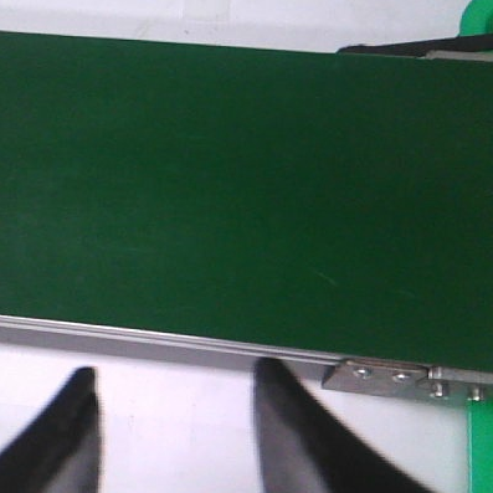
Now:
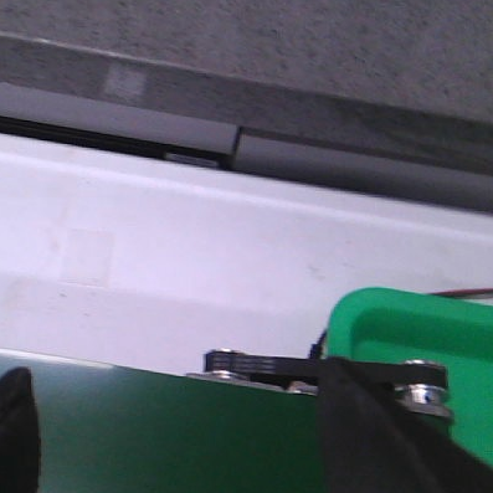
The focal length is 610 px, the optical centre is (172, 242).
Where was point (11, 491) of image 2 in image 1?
on the gripper
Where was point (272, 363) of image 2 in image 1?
[405, 45]
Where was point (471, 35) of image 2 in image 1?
out of view
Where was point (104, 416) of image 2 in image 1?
[245, 92]
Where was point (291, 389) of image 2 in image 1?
[426, 60]
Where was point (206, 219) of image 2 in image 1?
out of view
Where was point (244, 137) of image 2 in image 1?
out of view
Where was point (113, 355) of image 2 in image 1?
hidden
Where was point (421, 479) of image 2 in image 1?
on the gripper
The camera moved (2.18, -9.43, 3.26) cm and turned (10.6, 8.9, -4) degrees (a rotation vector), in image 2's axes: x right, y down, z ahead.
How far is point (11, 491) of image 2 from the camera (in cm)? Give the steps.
In image 1: it moves with the camera, so can't triangulate
Depth by eye: about 9.7 cm
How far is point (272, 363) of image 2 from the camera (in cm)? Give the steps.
In image 1: (405, 45)
Lens distortion: small
Without the rotation = (405, 45) rotated by (-10.6, -8.9, 4) degrees = (303, 182)
Shift in y = 182 - 363 = -181 px
Pixels from centre = 182 - 242 = -60 px
Depth = (focal length * move down - pixels from centre * move ahead) / shift = (610 * (-9.43) - (-60) * 3.26) / (-181) = (-5752.3 - (-195.6)) / (-181) = -5556.7 / (-181) = 30.7 cm
